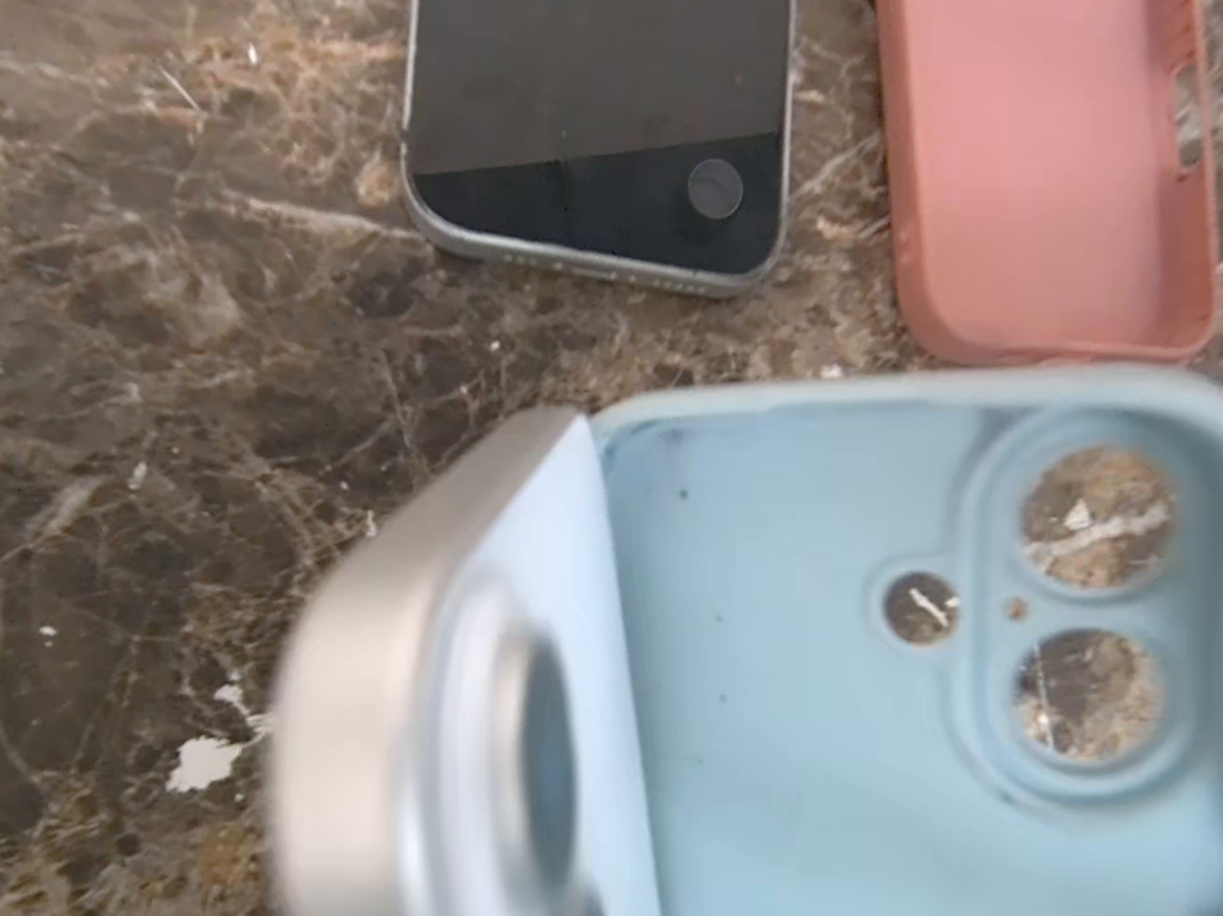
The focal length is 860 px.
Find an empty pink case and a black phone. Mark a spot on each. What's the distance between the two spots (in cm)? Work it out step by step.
Empty pink case: pixel (1043, 84), depth: about 18.7 cm
Black phone: pixel (598, 58), depth: about 15.5 cm
Offset across the image: about 9.8 cm
Depth offset = 18.7 - 15.5 = 3.2 cm
Straight-line distance = sqrt(offset across the image^2 + depth offset^2) = sqrt(9.8^2 + 3.2^2) = 10.3 cm
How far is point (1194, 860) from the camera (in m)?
0.088
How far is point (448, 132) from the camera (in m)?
0.147
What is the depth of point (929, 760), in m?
0.096
